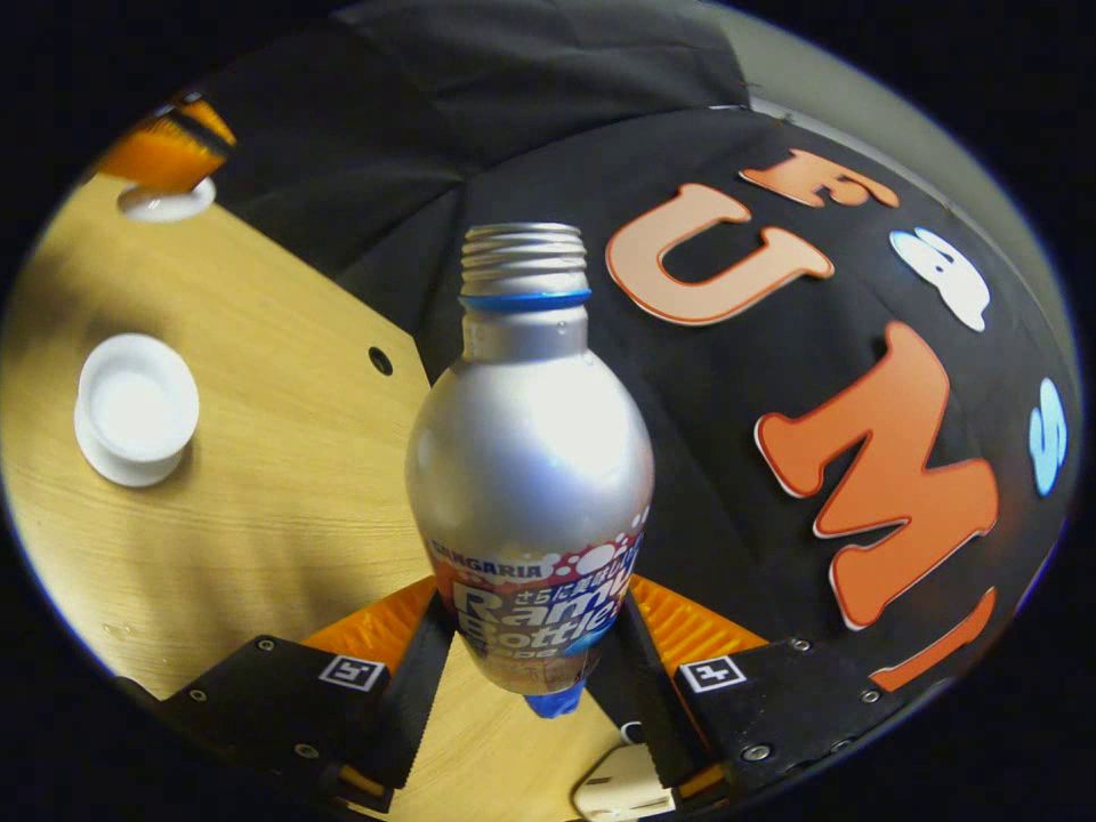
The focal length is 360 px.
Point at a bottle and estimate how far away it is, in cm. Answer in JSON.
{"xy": [529, 457], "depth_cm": 7.2}
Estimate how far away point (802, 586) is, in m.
0.266
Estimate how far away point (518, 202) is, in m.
0.542
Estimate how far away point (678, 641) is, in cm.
8.5
